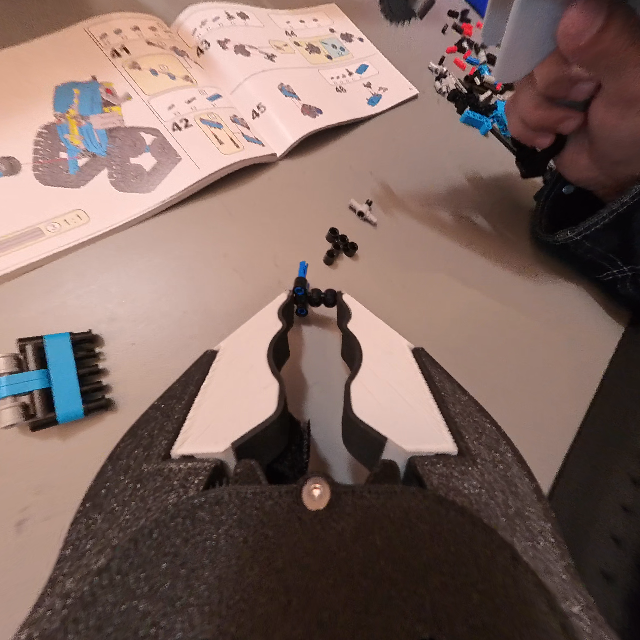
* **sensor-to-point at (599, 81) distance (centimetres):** 15.2
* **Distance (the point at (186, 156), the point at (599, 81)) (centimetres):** 24.1
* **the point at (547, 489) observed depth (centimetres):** 17.7
